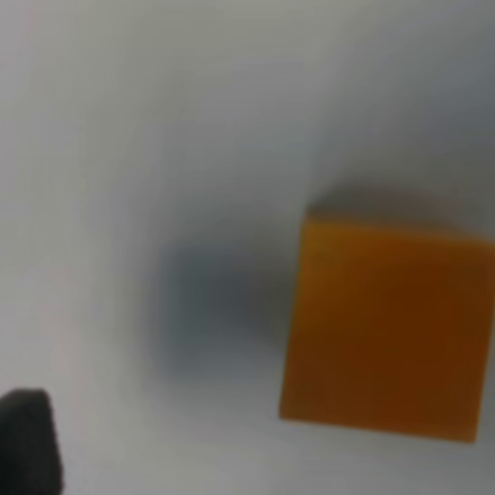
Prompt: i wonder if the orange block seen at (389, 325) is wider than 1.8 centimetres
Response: yep

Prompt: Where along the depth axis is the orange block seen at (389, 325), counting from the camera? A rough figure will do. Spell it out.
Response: fourteen centimetres

